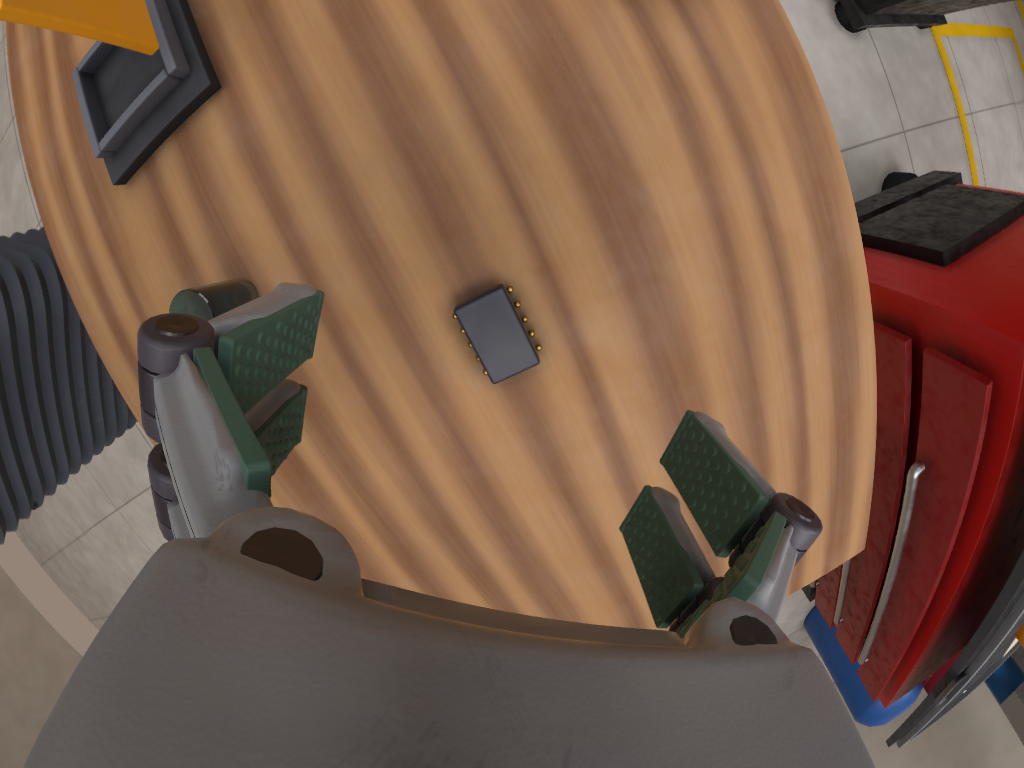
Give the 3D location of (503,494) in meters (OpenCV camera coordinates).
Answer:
(-0.006, 0.081, 0.311)

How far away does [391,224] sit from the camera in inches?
9.26

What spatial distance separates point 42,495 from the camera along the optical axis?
40.5 cm

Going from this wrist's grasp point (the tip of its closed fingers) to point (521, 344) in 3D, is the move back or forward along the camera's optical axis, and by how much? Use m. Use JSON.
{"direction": "forward", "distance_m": 0.121}

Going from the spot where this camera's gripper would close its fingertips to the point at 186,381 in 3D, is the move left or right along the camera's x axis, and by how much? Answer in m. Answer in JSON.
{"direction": "left", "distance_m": 0.045}

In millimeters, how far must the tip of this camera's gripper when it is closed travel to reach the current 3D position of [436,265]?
149

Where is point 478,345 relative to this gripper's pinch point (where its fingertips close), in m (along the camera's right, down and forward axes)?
(-0.013, -0.035, 0.121)

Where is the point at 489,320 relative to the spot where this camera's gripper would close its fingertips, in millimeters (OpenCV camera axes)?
(-6, -49, 115)

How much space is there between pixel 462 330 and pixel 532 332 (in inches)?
1.65

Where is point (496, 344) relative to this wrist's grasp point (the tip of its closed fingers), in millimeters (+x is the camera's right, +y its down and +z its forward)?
(-2, -36, 121)

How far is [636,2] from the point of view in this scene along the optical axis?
18.2 cm

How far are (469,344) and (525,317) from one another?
1.47 inches

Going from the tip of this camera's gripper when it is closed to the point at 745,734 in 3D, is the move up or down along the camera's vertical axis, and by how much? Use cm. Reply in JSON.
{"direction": "down", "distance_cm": 2.1}

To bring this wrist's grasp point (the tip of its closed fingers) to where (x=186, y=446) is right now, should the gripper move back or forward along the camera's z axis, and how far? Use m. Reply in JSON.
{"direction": "back", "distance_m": 0.081}

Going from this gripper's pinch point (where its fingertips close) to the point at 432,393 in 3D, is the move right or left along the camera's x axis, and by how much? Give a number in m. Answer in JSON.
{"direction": "left", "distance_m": 0.045}

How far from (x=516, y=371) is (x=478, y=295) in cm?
5.0

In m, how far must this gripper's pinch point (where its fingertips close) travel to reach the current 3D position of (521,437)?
0.166

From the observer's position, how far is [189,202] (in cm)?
21.8

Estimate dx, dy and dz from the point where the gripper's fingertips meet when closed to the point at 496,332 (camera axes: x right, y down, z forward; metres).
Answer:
(-0.002, -0.042, 0.118)

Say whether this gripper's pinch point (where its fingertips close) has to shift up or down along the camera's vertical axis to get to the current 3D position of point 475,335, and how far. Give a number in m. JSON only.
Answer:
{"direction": "up", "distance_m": 0.041}
